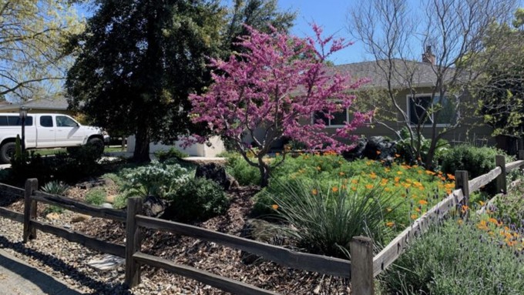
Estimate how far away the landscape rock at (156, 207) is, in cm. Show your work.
Endpoints: (142, 206), (166, 206)
True span ≈ 32.4 cm
Apparent span = 166 - 142 = 24 px
Focal length ≈ 400 px
Distance = focal length * true span / apparent span = 400 * 32.4 / 24 = 540.0 cm
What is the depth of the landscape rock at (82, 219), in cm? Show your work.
Endpoints: (70, 220), (91, 217)
True span ≈ 34.0 cm
Apparent span = sqrt((91 - 70)^2 + (220 - 217)^2) = 21 px
Distance = focal length * true span / apparent span = 400 * 34.0 / 21 = 647.6 cm
